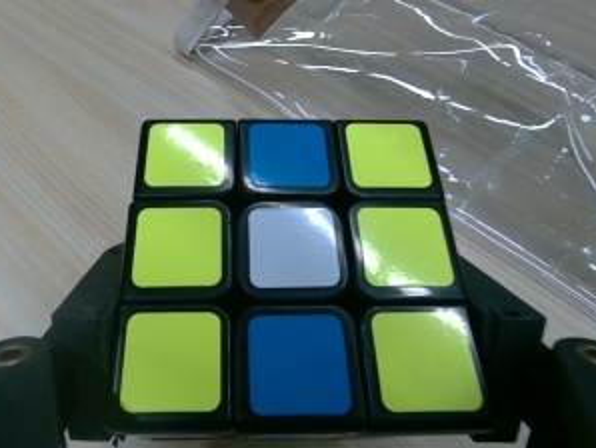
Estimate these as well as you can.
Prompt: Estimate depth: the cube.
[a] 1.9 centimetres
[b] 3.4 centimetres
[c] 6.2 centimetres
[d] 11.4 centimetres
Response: c

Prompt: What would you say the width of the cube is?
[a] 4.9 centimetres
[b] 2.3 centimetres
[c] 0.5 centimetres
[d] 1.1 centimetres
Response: a

